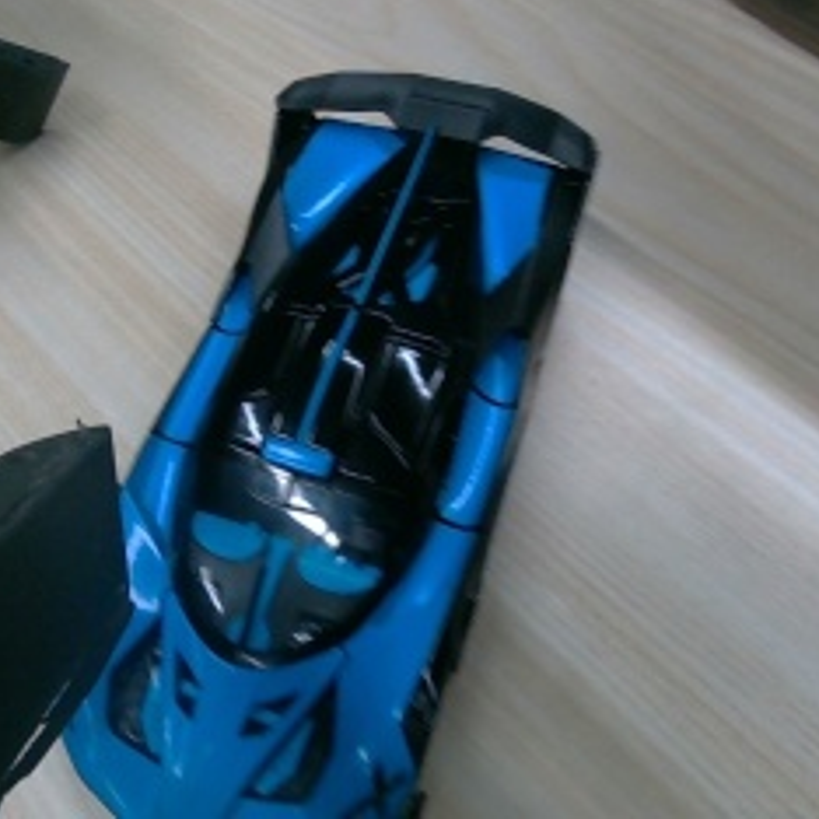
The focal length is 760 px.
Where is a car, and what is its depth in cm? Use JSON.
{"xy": [355, 453], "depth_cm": 13.3}
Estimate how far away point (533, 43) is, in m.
0.212
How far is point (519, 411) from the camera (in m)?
0.141
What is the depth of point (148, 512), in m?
0.131
